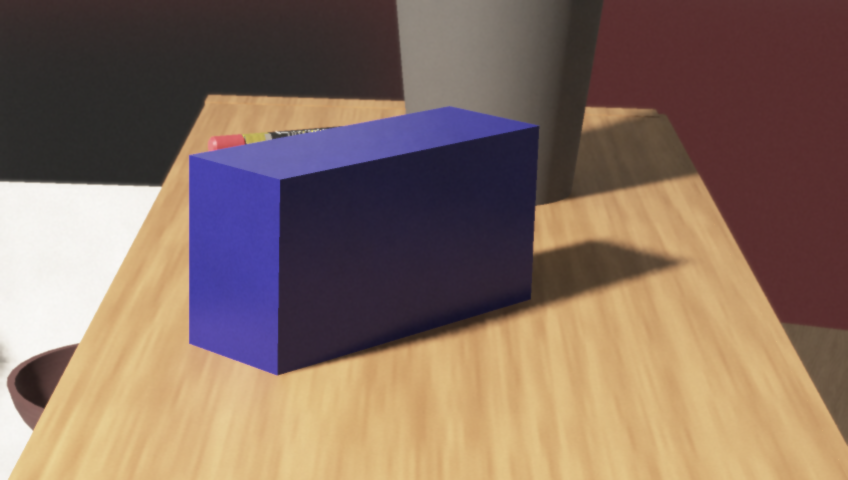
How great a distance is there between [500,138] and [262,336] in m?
0.095

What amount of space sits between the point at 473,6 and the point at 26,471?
275 mm

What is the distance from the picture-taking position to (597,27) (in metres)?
0.702

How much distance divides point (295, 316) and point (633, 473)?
4.15 inches

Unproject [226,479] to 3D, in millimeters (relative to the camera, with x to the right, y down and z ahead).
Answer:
(-44, 54, 456)

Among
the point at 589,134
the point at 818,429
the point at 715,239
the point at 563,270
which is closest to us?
the point at 818,429

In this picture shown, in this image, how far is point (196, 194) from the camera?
534mm

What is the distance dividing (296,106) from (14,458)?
193 millimetres

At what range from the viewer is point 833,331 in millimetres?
5005

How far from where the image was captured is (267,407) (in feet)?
1.646

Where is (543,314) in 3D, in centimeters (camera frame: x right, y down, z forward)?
(3.4, 2.1, 58.3)

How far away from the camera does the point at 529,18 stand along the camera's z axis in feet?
2.219

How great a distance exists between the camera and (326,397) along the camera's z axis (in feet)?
1.673

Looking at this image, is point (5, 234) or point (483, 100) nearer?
point (483, 100)

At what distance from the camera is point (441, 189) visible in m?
0.557

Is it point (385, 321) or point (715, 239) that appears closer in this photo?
point (385, 321)

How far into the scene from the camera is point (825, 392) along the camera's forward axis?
456.6 cm
